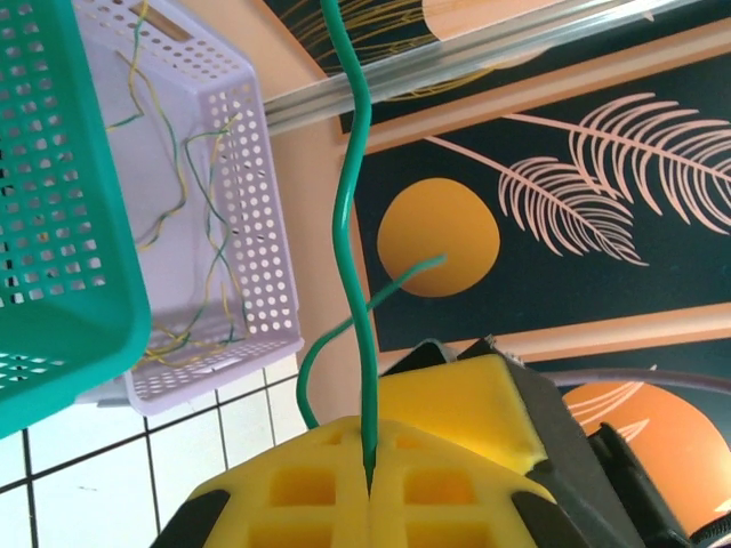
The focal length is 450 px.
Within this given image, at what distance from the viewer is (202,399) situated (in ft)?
1.515

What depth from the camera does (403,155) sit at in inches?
27.27

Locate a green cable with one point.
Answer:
(347, 193)

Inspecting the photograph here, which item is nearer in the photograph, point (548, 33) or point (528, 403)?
point (528, 403)

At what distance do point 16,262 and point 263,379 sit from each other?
346 millimetres

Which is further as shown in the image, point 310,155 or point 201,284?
point 310,155

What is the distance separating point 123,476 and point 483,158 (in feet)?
1.889

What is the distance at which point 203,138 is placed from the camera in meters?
0.533

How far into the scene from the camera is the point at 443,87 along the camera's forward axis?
26.55 inches

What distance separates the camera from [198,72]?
19.63 inches

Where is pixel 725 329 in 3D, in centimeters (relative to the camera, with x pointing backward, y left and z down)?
(-55.1, -44.7, 6.5)

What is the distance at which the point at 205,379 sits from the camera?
0.347 meters

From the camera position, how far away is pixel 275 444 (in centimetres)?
57.3

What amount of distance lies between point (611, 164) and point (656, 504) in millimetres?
574

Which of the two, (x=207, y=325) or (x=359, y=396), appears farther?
(x=359, y=396)

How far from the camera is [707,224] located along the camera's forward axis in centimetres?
56.1

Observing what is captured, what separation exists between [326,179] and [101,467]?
1.669 ft

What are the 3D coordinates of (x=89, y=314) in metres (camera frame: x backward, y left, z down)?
(-0.266, 0.163, 0.023)
